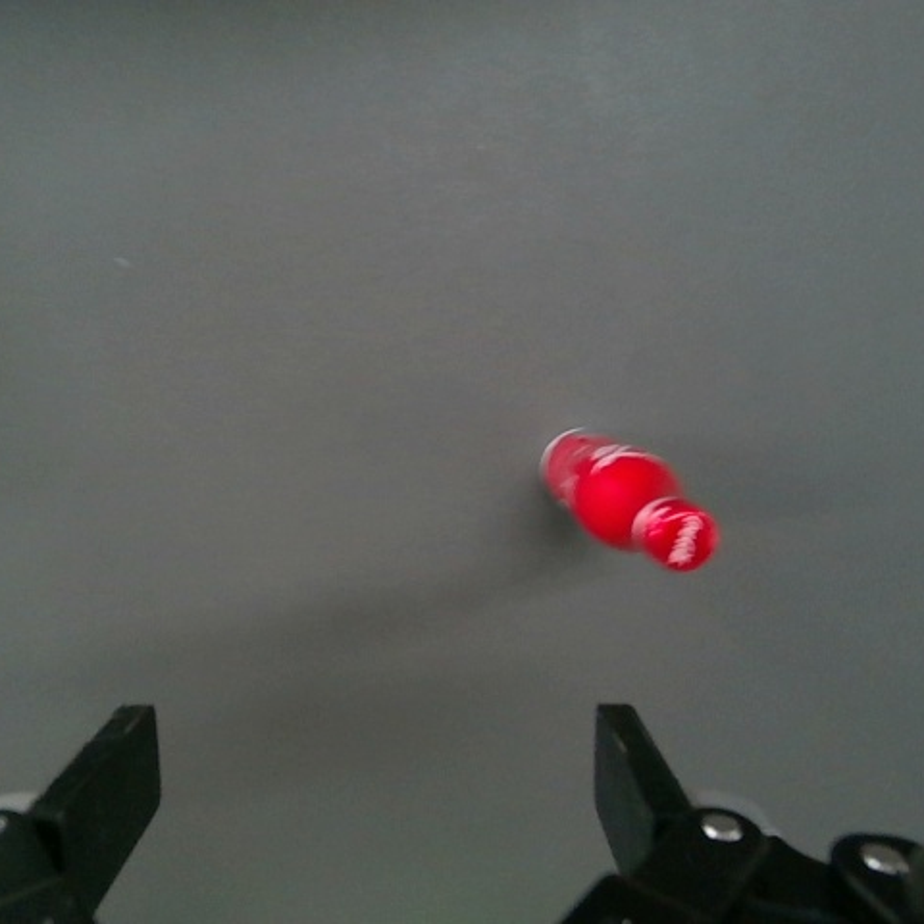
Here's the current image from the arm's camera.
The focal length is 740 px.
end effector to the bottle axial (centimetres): 19.3
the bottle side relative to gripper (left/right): right
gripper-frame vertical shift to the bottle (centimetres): 1.6 up
